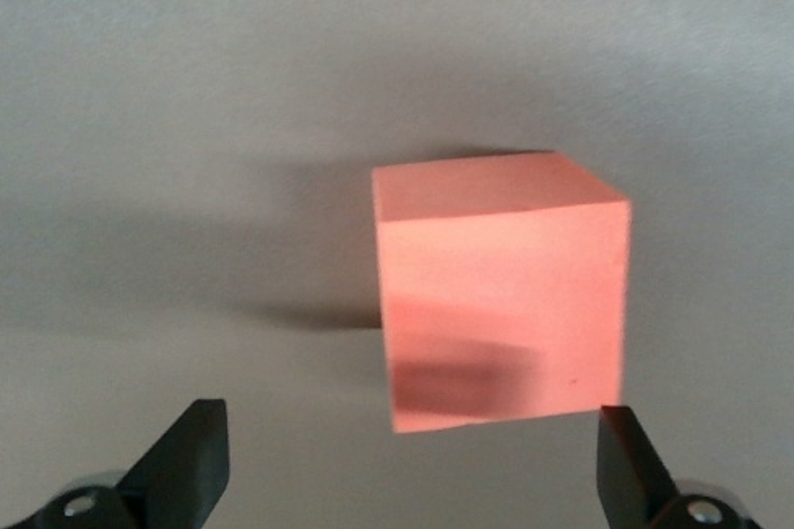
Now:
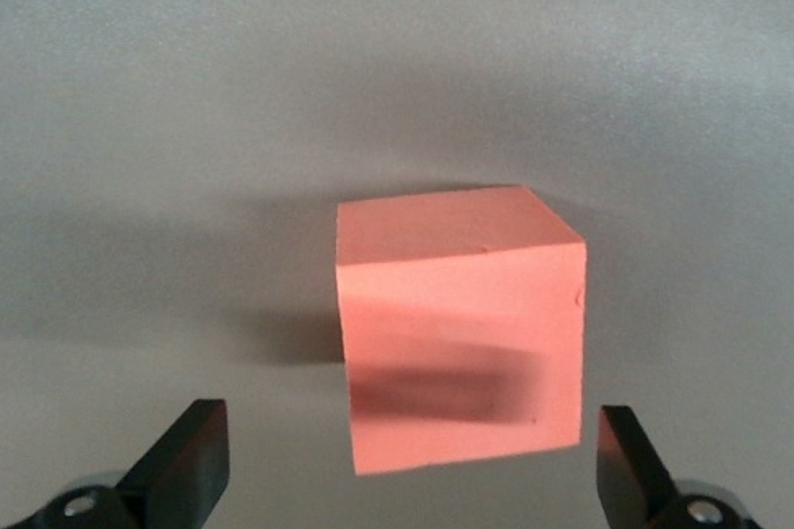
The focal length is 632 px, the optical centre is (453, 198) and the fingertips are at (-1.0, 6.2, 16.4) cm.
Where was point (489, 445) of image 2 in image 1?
[529, 405]
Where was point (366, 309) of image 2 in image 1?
[406, 265]
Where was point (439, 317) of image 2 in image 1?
[479, 275]
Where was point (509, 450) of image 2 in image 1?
[549, 410]
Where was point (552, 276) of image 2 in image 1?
[594, 235]
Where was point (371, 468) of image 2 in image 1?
[410, 427]
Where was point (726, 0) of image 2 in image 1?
out of view
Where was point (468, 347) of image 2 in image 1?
[508, 306]
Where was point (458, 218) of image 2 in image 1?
[496, 179]
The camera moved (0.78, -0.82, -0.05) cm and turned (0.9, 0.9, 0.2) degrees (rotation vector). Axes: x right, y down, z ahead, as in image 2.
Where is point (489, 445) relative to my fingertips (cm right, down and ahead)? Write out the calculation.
Same point in image 1: (529, 405)
Lens distortion: small
Without the rotation = (529, 405) rotated by (-0.9, -0.9, -0.2) degrees = (520, 415)
Shift in x = 520 - 489 = 31 px
Pixels from centre = 520 - 453 = 67 px
Depth = (focal length · move right - pixels from centre · move ahead) / shift = (632 · 0.78 - 67 · (-0.05)) / 31 = (492.96 - (-3.35)) / 31 = 496.31 / 31 = 16.0 cm
Right of the camera = (x - centre x) · depth / focal length = (489 - 453) · 16.0 / 632 = 0.9 cm
Down from the camera = (y - centre y) · depth / focal length = (445 - 198) · 16.0 / 632 = 6.3 cm
Offset = (right, down, depth) - fingertips = (0.9, 6.3, 16.0) - (-1.0, 6.2, 16.4) = (1.9, 0.1, -0.4) cm
Between the fingers? yes
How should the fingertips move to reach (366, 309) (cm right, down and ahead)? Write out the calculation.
Same point in image 1: (406, 265)
Lens distortion: small
Without the rotation = (406, 265) rotated by (-0.9, -0.9, -0.2) degrees = (396, 275)
Shift in y = 275 - 309 = -34 px
Pixels from centre = 275 - 198 = 77 px
Depth = (focal length · move down - pixels from centre · move ahead) / shift = (632 · (-0.82) - 77 · (-0.05)) / (-34) = (-518.24 - (-3.85)) / (-34) = -514.39 / (-34) = 15.1 cm
Right of the camera = (x - centre x) · depth / focal length = (366 - 453) · 15.1 / 632 = -2.1 cm
Down from the camera = (y - centre y) · depth / focal length = (309 - 198) · 15.1 / 632 = 2.7 cm
Offset = (right, down, depth) - fingertips = (-2.1, 2.7, 15.1) - (-1.0, 6.2, 16.4) = (-1.1, -3.5, -1.3) cm
Between the fingers? no
